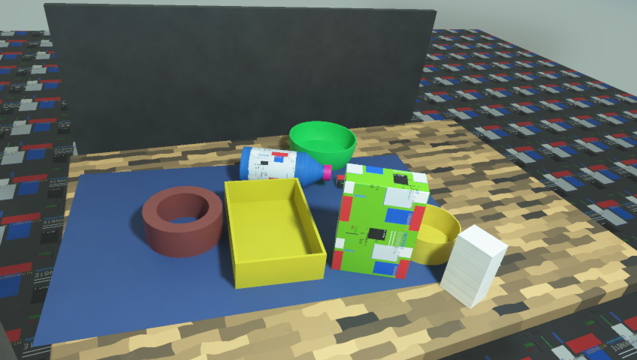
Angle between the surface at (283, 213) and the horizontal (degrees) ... 0
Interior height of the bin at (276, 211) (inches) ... 1.7
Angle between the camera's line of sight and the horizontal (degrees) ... 33
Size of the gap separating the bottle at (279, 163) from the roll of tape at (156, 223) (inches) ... 3.3
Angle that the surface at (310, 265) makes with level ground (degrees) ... 90
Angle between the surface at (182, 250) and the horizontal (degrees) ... 90
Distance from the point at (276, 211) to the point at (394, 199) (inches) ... 9.6
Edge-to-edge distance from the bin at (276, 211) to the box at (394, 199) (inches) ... 0.7
